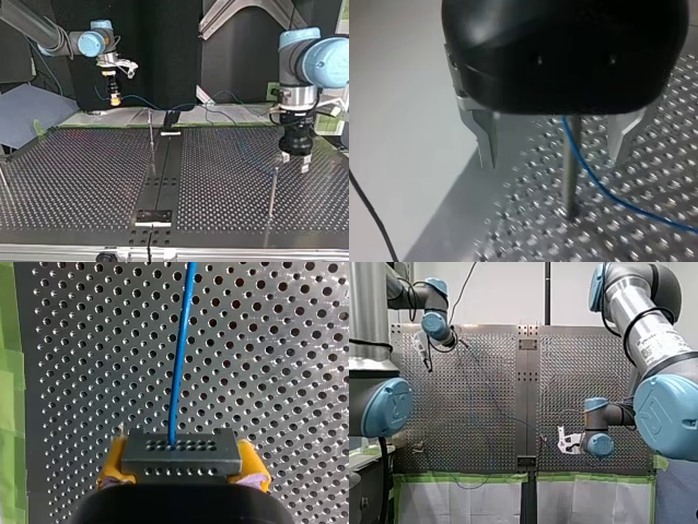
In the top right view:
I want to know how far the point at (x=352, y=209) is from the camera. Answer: 0.319 meters
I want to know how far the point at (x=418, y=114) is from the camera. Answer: 0.391 meters
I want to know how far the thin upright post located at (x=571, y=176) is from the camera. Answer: 0.248 meters
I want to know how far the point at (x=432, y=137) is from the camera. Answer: 0.366 meters
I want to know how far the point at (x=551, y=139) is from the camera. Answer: 0.350 meters
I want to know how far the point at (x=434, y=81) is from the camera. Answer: 0.426 meters
